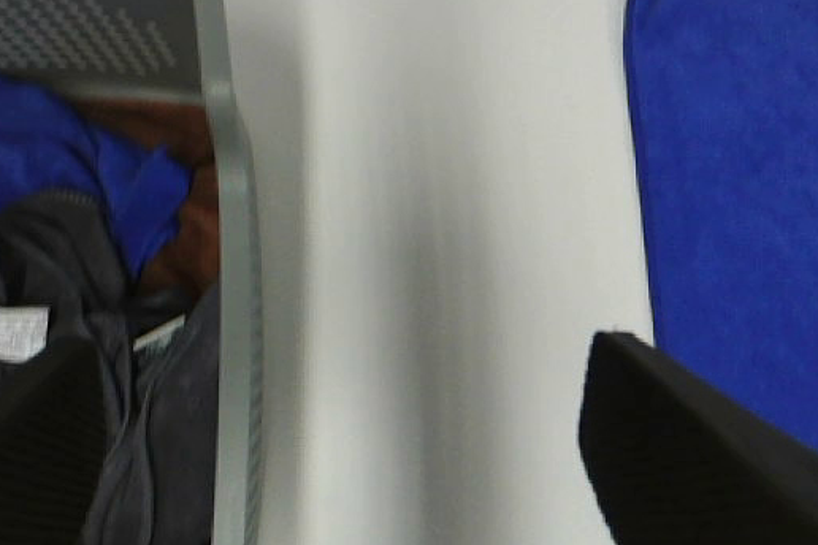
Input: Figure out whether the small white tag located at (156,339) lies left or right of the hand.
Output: From what I can see, left.
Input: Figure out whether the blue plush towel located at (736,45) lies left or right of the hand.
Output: From what I can see, right.
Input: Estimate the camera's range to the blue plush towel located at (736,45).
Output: About 440 millimetres from the camera.
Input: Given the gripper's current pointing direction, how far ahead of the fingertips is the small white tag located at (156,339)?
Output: About 204 millimetres, forward only.
